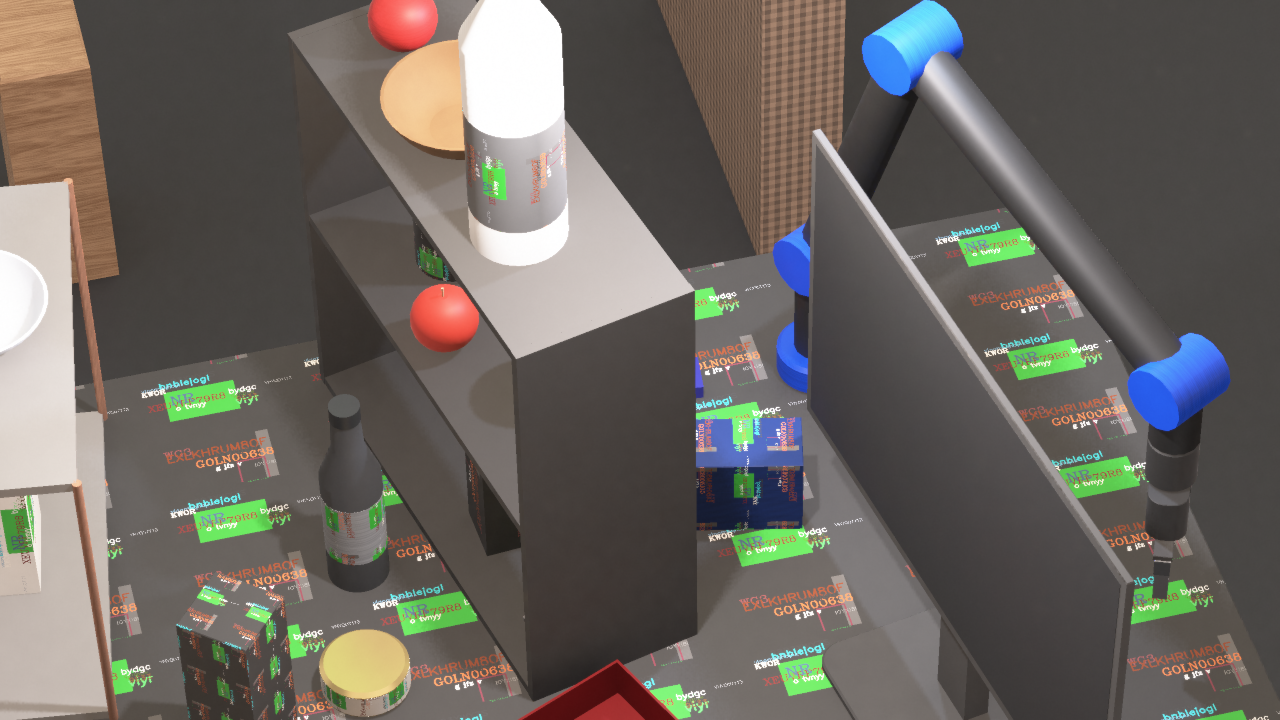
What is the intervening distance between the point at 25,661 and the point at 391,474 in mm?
412

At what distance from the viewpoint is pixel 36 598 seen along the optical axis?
422.2cm

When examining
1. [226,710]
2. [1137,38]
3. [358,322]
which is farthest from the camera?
[1137,38]

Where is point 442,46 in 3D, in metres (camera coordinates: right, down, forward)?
(-0.180, -0.286, 4.018)

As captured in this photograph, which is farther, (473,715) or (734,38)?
(734,38)

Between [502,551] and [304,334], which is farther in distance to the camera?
[304,334]

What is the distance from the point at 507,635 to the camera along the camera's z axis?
13.720 feet

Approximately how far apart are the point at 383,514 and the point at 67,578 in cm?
31.8

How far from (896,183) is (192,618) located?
6.576 feet

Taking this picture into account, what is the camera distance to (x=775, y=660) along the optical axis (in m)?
4.169

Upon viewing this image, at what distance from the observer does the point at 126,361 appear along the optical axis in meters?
5.557

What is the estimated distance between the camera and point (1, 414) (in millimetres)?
3954

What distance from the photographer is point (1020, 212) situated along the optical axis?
3.971 meters

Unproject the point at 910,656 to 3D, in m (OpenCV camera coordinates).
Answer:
(0.256, 0.280, 4.157)

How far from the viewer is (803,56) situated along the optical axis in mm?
5411

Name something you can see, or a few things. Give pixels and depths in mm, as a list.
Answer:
- can (365, 673): 4119 mm

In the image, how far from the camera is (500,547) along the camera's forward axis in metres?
4.247

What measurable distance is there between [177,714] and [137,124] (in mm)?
1858
